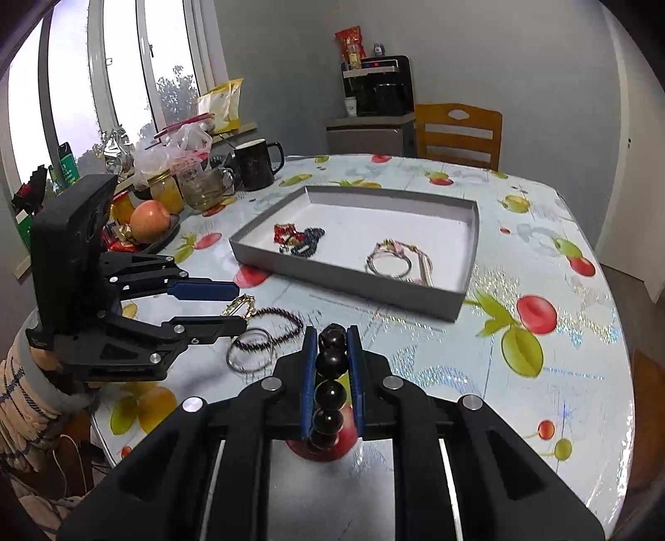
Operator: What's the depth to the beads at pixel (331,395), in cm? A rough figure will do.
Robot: 10 cm
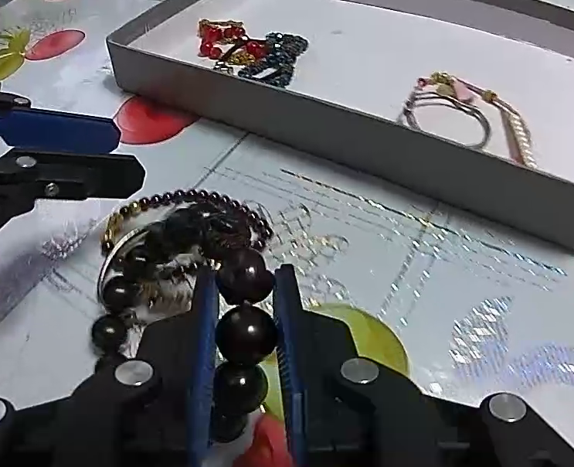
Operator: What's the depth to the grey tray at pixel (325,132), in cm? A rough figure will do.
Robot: 22 cm
